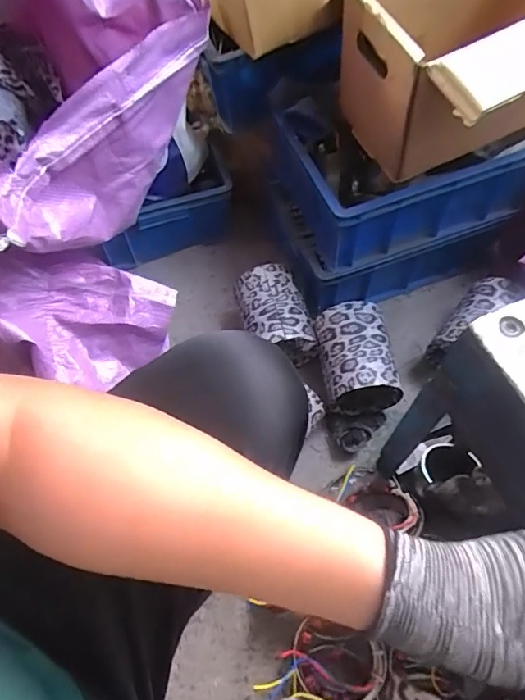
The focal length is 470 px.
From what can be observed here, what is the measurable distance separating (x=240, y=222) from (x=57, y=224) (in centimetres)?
56.2

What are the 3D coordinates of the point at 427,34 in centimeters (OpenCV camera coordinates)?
(26.7, -51.1, 78.6)

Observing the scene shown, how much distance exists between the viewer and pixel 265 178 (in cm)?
97.4

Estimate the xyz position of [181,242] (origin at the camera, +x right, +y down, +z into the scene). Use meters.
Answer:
(-0.177, -0.235, 1.037)

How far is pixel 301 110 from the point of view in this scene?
78.5cm

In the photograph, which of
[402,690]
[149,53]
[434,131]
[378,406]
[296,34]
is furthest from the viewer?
[378,406]

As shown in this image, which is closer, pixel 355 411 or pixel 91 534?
pixel 91 534

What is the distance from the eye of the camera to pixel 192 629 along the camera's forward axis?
0.695 meters

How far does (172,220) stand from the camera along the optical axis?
965 mm

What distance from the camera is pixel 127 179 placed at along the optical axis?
1.961 ft

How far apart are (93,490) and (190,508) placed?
5.6cm

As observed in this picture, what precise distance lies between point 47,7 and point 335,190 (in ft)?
1.696

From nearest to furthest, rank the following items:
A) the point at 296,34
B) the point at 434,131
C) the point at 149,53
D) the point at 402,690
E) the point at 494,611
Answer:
the point at 494,611
the point at 402,690
the point at 149,53
the point at 434,131
the point at 296,34

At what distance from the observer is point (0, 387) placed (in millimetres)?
285

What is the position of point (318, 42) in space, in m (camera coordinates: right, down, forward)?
(0.086, -0.476, 0.747)

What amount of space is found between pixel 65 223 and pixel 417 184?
508 mm

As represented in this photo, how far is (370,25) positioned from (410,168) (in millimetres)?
195

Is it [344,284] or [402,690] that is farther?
[344,284]

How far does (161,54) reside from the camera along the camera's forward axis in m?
0.551

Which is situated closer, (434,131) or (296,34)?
(434,131)

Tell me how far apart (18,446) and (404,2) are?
0.797 metres

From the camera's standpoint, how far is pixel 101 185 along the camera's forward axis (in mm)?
578

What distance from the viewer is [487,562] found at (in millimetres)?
245
